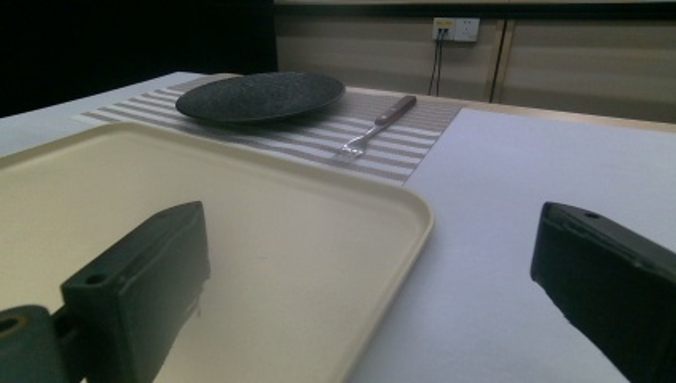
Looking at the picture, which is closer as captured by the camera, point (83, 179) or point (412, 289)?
point (412, 289)

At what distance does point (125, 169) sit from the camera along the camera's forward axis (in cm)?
30.7

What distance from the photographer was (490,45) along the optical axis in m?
1.337

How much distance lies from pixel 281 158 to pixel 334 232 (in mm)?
99

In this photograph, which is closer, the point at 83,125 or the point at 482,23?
the point at 83,125

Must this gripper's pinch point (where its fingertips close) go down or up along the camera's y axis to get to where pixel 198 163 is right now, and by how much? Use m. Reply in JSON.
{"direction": "up", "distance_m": 0.031}

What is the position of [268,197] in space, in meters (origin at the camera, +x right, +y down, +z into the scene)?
(-0.051, 0.005, 0.259)

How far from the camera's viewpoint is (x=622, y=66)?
1186 mm

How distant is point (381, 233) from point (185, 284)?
0.151m

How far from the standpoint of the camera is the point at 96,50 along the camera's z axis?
77.5 centimetres

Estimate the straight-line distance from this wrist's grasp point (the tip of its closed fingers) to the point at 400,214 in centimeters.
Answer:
12.2

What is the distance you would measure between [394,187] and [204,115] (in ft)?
0.832

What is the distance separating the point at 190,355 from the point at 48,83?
32.17 inches

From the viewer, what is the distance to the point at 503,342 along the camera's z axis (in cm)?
15.1

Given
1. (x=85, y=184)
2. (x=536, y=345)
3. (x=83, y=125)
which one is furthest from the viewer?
(x=83, y=125)

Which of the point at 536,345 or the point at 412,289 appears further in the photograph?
the point at 412,289

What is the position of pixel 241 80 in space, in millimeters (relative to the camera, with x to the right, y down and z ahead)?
(-141, -162, 509)

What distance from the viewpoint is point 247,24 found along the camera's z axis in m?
1.236

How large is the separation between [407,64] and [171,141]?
51.68 inches

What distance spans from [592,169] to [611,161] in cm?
2.7

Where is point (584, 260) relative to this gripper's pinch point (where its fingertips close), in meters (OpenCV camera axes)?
(0.046, 0.009, -0.037)

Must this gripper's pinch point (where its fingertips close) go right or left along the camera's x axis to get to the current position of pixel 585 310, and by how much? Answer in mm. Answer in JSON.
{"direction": "right", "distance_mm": 47}

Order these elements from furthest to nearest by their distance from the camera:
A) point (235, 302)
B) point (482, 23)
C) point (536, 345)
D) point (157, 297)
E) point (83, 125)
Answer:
point (482, 23) → point (83, 125) → point (235, 302) → point (536, 345) → point (157, 297)

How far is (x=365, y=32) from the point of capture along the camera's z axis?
1.484m

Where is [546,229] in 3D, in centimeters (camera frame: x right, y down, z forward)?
(5.2, 1.0, 8.6)

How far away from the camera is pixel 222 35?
1.129 metres

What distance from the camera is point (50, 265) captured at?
0.203 metres
